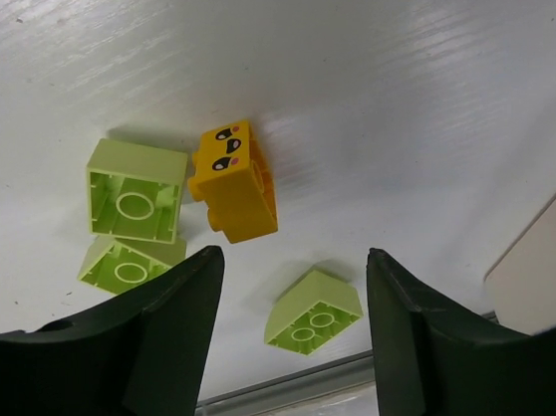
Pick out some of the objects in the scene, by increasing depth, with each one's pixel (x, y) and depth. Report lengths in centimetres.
1. orange toy block: [233, 177], 12.8 cm
2. light green toy block: [135, 191], 13.8 cm
3. light green toy block: [111, 265], 16.2 cm
4. light green toy block: [317, 309], 20.4 cm

